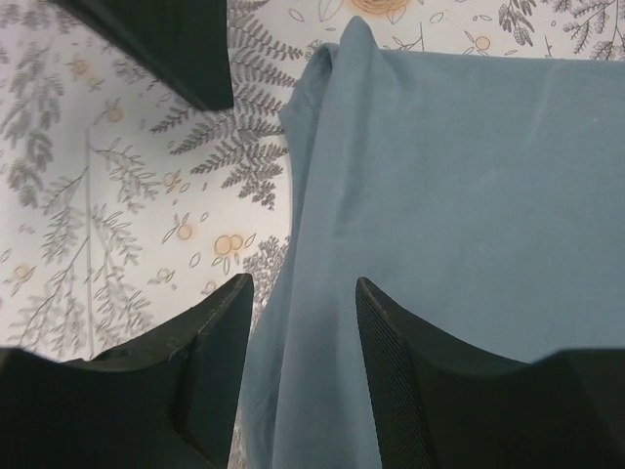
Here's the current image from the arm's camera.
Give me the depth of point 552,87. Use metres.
Estimated at 0.222 metres.
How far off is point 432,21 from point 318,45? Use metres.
Close to 0.075 metres.
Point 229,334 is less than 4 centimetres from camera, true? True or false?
False
